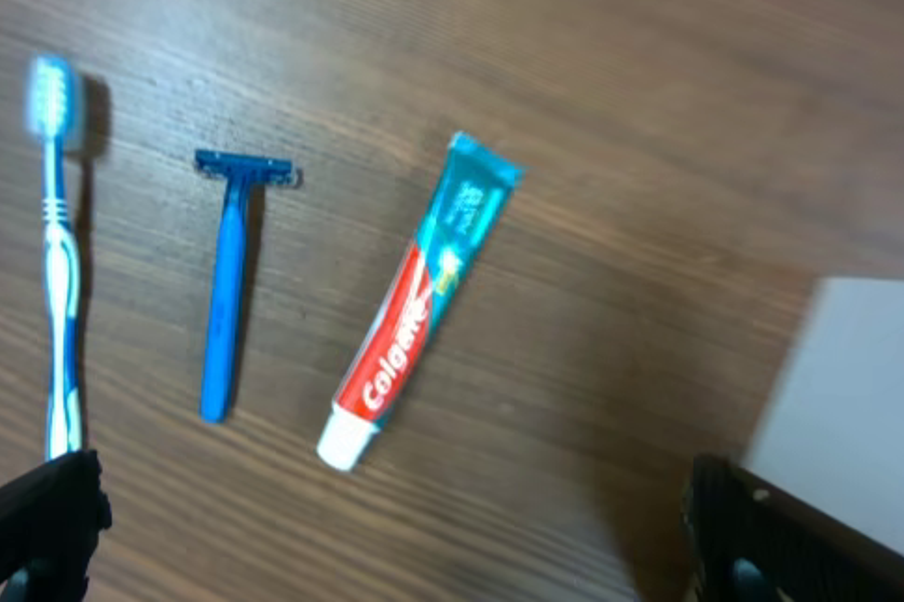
> Suppose another picture is butted against this photo's left edge. Is the blue razor at x=248, y=172 nearer that shared border than the opposite edge?
yes
> If the picture were mirrored vertically, on which side of the teal toothpaste tube at x=479, y=176 would the blue-and-white toothbrush at x=53, y=88 show up, right or left?
left
> If someone wants the gripper to back off from the blue razor at x=248, y=172, which way, right or left, should they move it in the camera's view?
right
> Once the image is turned upside down by a half-turn rotation, is the teal toothpaste tube at x=479, y=176 on the right or left of the blue-and-white toothbrush at x=53, y=88?
left
